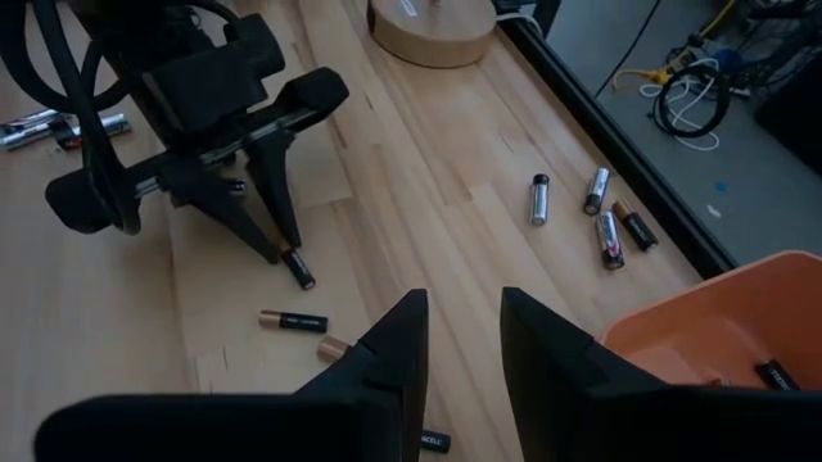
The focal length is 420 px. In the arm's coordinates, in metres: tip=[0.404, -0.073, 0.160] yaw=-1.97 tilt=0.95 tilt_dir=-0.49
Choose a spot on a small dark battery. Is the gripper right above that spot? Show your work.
Small dark battery: pixel (629, 217)
Going straight down, the gripper lands at: (394, 420)
Gap right in the image ≈ 0.196 m
Gap up in the image ≈ 0.163 m
Image right, in the arm's axes = (cos(yaw), sin(yaw)) = (cos(-1.97), sin(-1.97)) = (-0.389, -0.921)
Image up, in the arm's axes = (-sin(yaw), cos(yaw)) = (0.921, -0.389)
Move = gap right * image right + gap up * image up = 0.196 * (-0.389, -0.921) + 0.163 * (0.921, -0.389) = (0.074, -0.244) m
New position = tip + move = (0.404, -0.073) + (0.074, -0.244) = (0.478, -0.317) m
Length of the move = sqrt(0.074^2 + (-0.244)^2) = 0.255 m
Lined up (within 0.02 m)? 0.255 >= 0.02, so no
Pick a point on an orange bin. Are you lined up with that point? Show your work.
Orange bin: pixel (743, 321)
Going straight down, the gripper lands at: (394, 420)
Gap right in the image ≈ 0.261 m
Gap up in the image ≈ 0.073 m
Image right, in the arm's axes = (cos(yaw), sin(yaw)) = (cos(-1.97), sin(-1.97)) = (-0.389, -0.921)
Image up, in the arm's axes = (-sin(yaw), cos(yaw)) = (0.921, -0.389)
Move = gap right * image right + gap up * image up = 0.261 * (-0.389, -0.921) + 0.073 * (0.921, -0.389) = (-0.034, -0.269) m
New position = tip + move = (0.404, -0.073) + (-0.034, -0.269) = (0.370, -0.342) m
Length of the move = sqrt((-0.034)^2 + (-0.269)^2) = 0.271 m
Lined up (within 0.02 m)? 0.271 >= 0.02, so no
